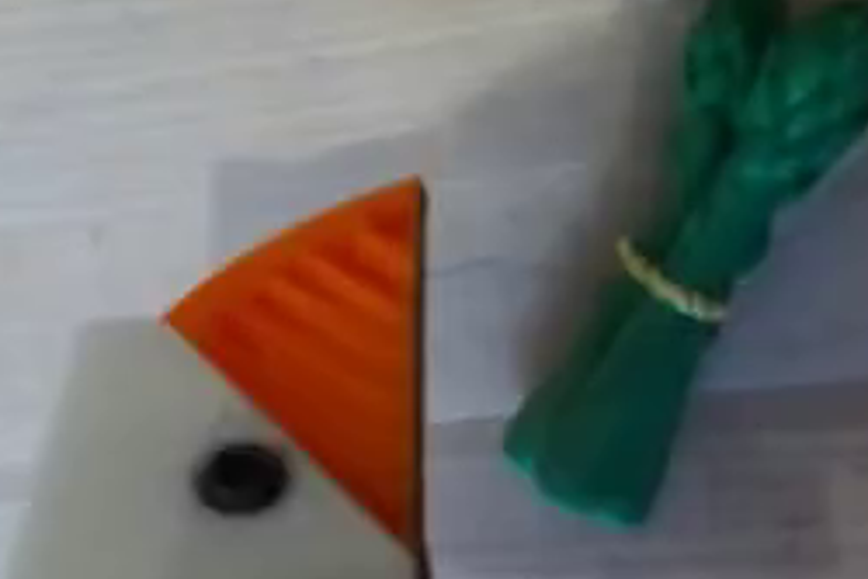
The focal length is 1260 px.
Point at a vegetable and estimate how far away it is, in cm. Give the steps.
Pixel: (689, 244)
Edges: (581, 510), (811, 12)
Span in pixels = √((811 - 581)² + (510 - 12)²) = 549 px
True span ≈ 8.9 cm
Distance from the camera = focal length × true span / span in pixels = 1260 × 8.9 / 549 = 20.4 cm
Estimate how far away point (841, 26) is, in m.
0.19
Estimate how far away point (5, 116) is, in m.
0.23
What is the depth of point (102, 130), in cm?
23.3
